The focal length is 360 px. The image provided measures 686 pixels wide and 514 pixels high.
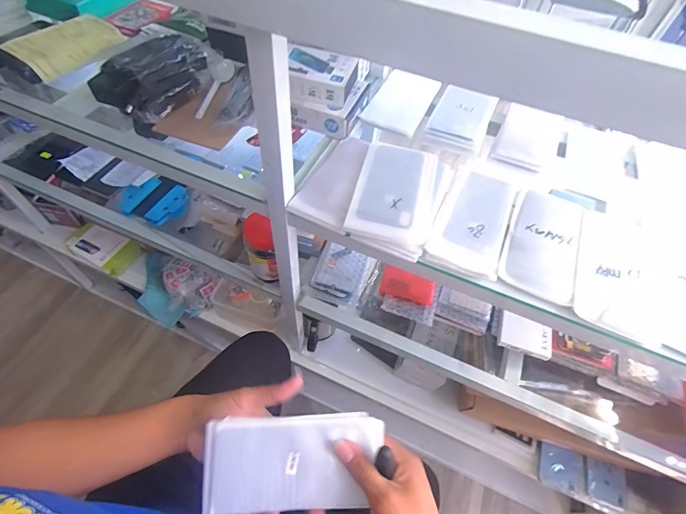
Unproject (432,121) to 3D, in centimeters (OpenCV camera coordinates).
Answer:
(13.1, -19.7, 52.8)

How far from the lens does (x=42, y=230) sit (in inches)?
38.73

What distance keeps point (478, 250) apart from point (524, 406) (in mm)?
321

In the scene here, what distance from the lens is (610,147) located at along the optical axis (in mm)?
554

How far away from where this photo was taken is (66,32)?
577 mm

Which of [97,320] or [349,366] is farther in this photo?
[97,320]

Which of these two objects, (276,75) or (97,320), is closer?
(276,75)

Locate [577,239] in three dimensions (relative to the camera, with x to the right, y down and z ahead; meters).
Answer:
(0.282, -0.021, 0.435)

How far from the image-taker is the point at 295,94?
49.8cm

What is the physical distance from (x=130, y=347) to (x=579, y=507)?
129.8 centimetres

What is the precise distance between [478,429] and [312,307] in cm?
45.8

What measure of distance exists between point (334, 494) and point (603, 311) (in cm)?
33.4

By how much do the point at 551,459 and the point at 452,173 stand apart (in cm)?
63.4

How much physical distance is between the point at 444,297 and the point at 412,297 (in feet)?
0.18

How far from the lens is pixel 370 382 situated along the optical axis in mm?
831

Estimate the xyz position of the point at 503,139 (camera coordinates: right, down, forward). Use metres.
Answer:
(0.228, -0.167, 0.515)

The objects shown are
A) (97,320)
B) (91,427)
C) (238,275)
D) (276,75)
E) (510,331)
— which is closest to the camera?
(276,75)

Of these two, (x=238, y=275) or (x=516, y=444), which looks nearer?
(x=238, y=275)

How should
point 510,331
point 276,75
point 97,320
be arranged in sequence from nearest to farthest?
1. point 276,75
2. point 510,331
3. point 97,320

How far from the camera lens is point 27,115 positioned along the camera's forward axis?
1.698 feet

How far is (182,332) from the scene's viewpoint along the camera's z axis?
1.12 meters

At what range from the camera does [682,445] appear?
635mm

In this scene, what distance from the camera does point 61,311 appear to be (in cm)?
119.4
